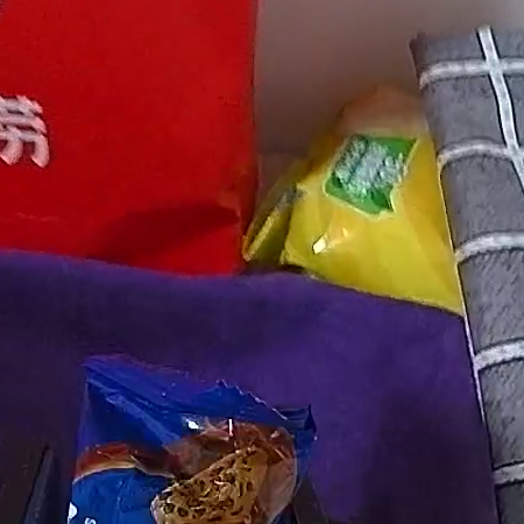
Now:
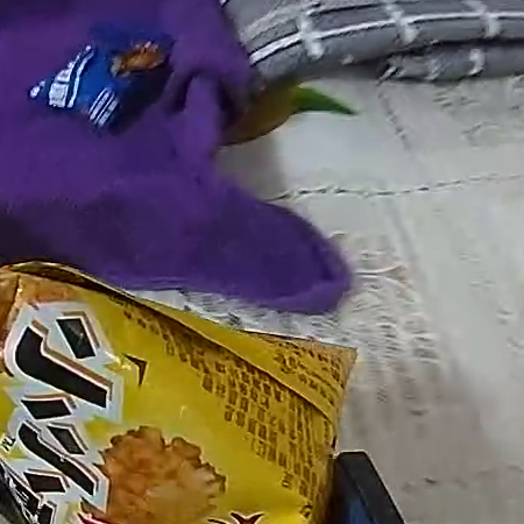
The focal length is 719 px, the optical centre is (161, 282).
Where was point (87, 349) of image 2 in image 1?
out of view
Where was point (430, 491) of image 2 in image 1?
out of view
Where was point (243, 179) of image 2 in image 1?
out of view
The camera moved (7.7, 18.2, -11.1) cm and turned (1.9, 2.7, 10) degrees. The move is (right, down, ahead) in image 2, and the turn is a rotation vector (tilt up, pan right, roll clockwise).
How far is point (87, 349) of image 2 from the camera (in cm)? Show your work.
Match in image 1: out of view, so can't triangulate
Depth by eye ~ 10.1 cm
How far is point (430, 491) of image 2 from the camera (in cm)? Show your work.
Match in image 1: out of view, so can't triangulate
Depth by eye ~ 17.4 cm
